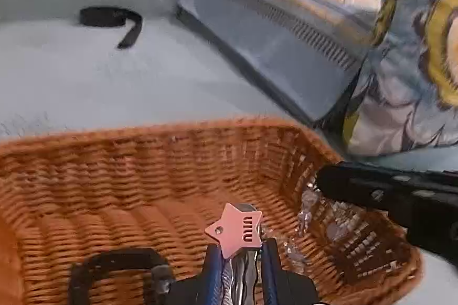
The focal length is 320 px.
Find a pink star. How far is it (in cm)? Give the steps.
Position in the image: (236, 231)
Opposite edges: (205, 230), (259, 232)
Apparent size = √((259 − 205)² + (232 − 230)²) = 54 px
Real size ≈ 2.2 cm
Distance = focal length × real size / apparent size = 320 × 2.2 / 54 = 13.0 cm
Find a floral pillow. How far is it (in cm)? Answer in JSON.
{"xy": [440, 75], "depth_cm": 35.1}
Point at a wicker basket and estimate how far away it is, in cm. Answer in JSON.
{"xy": [38, 205], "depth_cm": 20.8}
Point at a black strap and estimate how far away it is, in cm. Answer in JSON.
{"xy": [96, 16], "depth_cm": 73.1}
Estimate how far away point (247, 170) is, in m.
0.299
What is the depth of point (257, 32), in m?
0.633
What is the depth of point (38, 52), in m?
0.502
